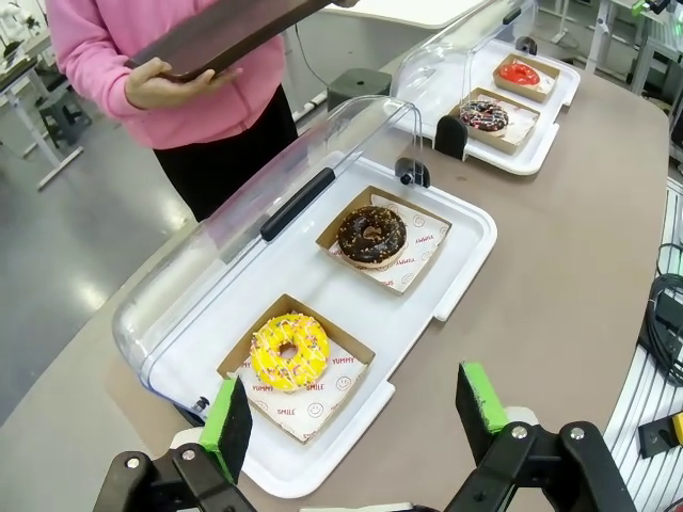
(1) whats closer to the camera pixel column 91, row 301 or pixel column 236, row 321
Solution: The nearer to the camera, of pixel column 91, row 301 and pixel column 236, row 321, is pixel column 236, row 321.
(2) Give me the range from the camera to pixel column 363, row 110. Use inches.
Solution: From where the picture was taken, pixel column 363, row 110 is about 16.4 inches away.
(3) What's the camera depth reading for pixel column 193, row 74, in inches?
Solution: The z-distance from the camera to pixel column 193, row 74 is 16.4 inches.
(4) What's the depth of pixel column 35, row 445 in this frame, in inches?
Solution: Pixel column 35, row 445 has a depth from the camera of 45.9 inches.
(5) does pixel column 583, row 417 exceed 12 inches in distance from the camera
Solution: Yes
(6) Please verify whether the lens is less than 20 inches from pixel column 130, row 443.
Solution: No
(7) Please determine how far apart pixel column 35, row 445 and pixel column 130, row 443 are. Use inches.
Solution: Pixel column 130, row 443 lies at a distance from pixel column 35, row 445 of about 22.7 inches.
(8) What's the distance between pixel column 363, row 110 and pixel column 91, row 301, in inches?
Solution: The segment joining pixel column 363, row 110 and pixel column 91, row 301 has a length of 69.0 inches.
